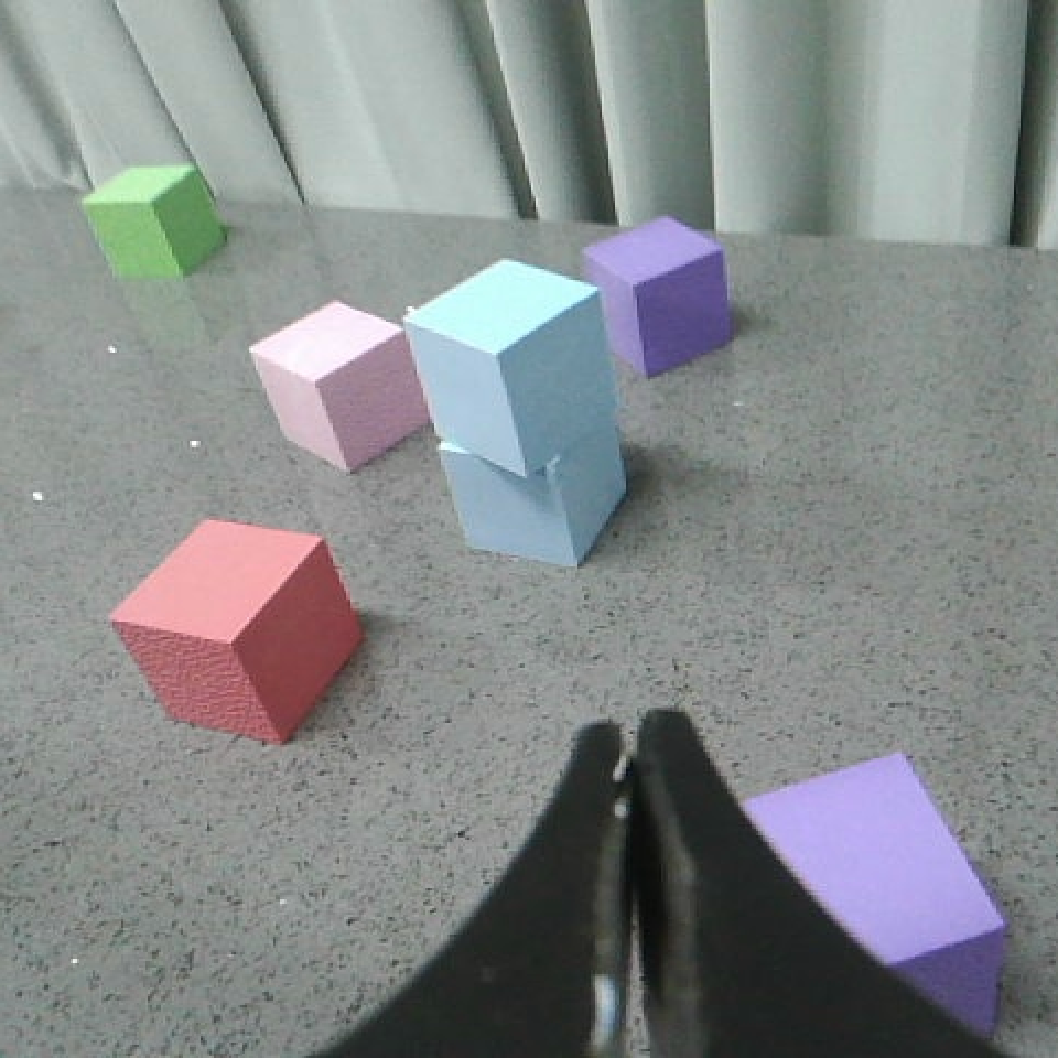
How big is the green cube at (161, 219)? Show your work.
Physical span: about 8.4 cm
Opposite edges: (104, 248), (208, 196)
Span in the image = sqrt((208 - 104)^2 + (248 - 196)^2) = 116 px
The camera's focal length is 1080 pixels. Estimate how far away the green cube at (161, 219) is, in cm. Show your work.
Distance from the camera = focal length * physical span / span in the image = 1080 * 8.4 / 116 = 78.2 cm
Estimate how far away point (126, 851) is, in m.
0.413
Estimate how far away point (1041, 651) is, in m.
0.428
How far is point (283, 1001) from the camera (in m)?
0.357
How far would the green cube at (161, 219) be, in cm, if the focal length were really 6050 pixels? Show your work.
Distance from the camera = focal length * physical span / span in the image = 6050 * 8.4 / 116 = 438.1 cm
